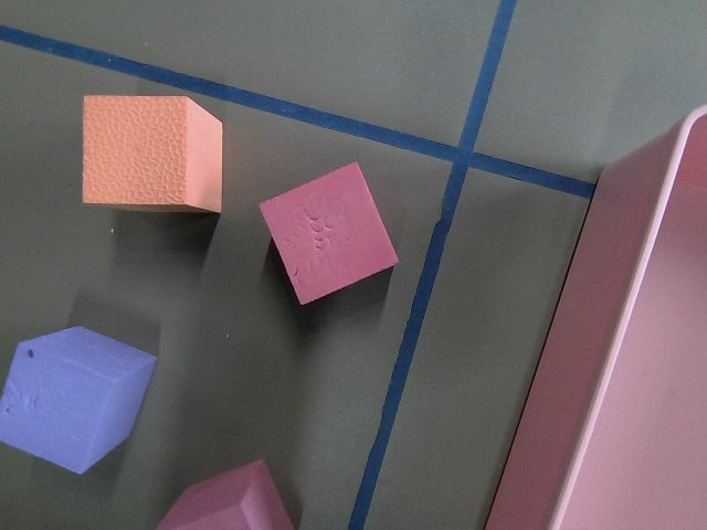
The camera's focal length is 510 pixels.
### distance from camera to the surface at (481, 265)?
33.6 cm.

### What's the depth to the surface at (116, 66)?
34.2 cm.

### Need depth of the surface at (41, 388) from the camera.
29.1 cm.

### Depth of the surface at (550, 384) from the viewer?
30.1 cm.

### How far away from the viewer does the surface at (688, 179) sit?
31.9 cm.

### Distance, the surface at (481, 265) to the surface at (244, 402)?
18.4 cm.

